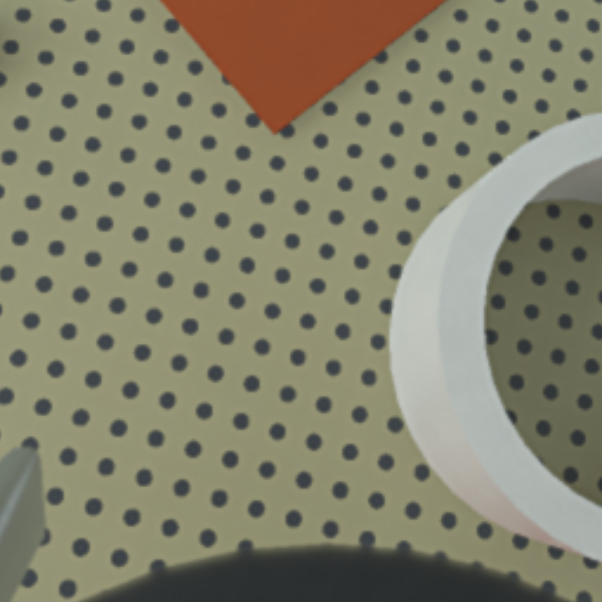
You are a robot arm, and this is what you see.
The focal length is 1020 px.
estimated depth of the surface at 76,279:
9.7 in
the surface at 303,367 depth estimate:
9.8 in
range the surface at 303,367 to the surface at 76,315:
2.2 in
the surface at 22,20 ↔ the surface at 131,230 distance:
2.4 in
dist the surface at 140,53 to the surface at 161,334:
2.8 in
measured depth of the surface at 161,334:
9.7 in
